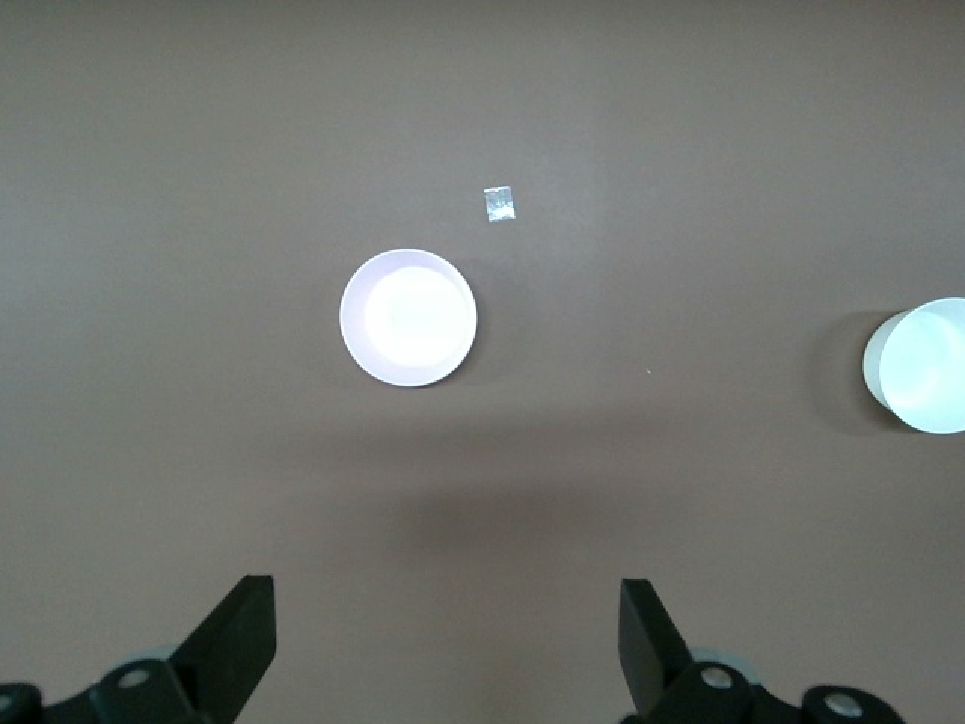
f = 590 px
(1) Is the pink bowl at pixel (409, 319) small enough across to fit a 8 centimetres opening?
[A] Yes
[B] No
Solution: B
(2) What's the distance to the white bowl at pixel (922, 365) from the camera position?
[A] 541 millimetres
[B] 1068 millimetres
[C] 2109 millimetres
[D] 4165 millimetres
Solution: A
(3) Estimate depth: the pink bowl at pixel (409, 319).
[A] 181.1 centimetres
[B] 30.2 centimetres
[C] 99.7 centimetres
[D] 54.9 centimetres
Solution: D
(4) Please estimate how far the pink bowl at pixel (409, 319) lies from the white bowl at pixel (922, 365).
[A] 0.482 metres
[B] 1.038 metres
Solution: A
